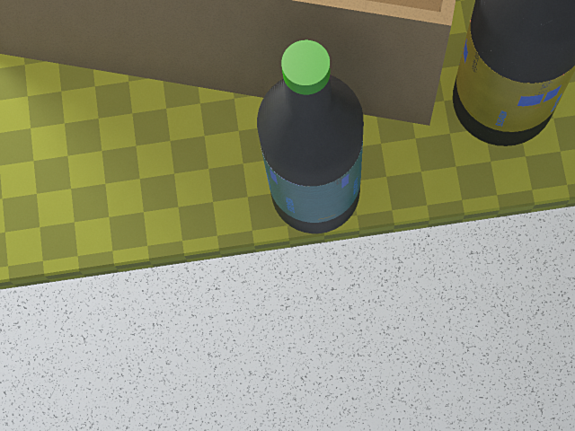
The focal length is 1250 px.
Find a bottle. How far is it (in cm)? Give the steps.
Pixel: (312, 142)
Endpoints: (259, 136), (362, 136)
Apparent span = 362 - 259 = 103 px
Physical span ≈ 7.3 cm
Depth = focal length × physical span / apparent span = 1250 × 7.3 / 103 = 88.6 cm
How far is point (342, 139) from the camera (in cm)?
86.5
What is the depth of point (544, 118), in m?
1.028
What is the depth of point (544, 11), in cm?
82.6
